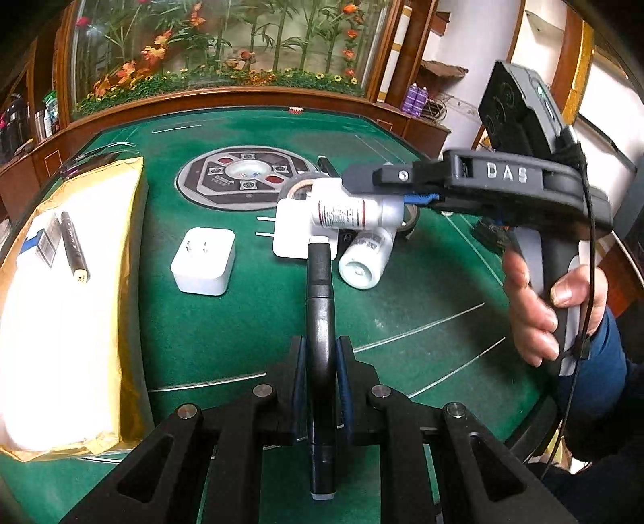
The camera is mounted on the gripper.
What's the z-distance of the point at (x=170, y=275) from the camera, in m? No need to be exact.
0.17 meters
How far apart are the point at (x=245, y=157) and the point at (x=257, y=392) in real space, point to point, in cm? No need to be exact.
34 centimeters
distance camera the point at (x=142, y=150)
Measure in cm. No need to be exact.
32 centimeters
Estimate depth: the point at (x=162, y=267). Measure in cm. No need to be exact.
18 centimeters
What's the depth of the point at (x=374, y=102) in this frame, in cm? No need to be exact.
120 centimeters
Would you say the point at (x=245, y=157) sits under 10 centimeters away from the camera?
nope
